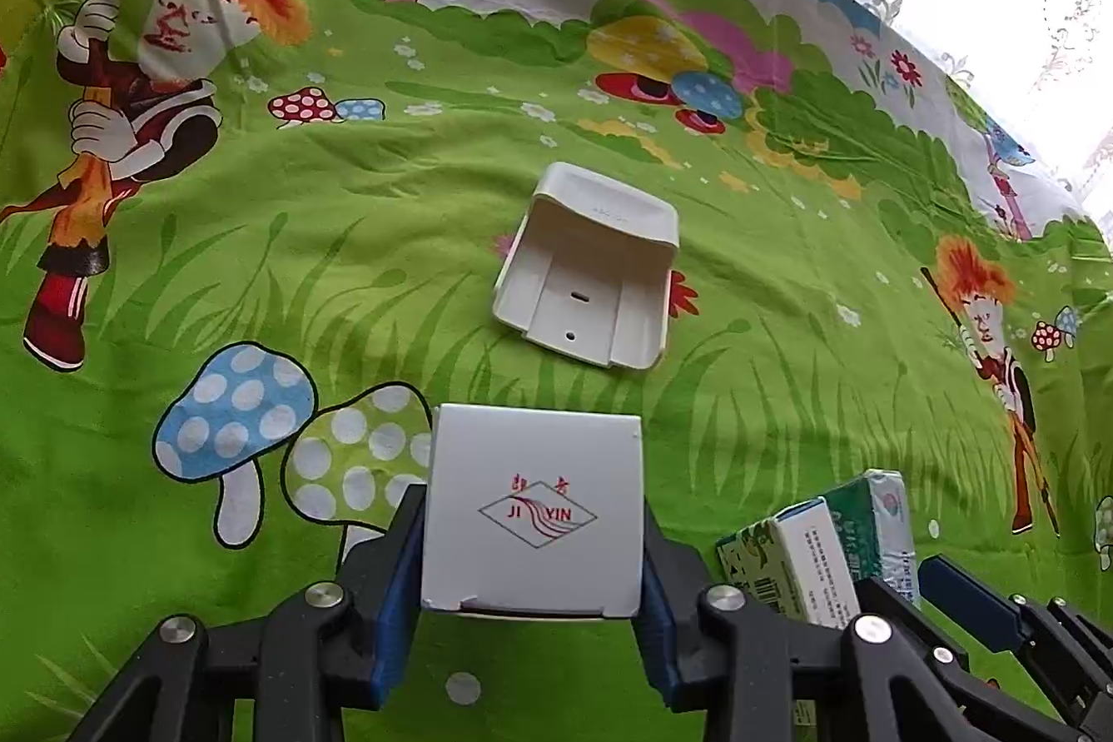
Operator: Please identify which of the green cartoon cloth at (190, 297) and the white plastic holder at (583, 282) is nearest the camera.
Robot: green cartoon cloth
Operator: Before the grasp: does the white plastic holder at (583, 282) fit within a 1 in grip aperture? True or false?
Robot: False
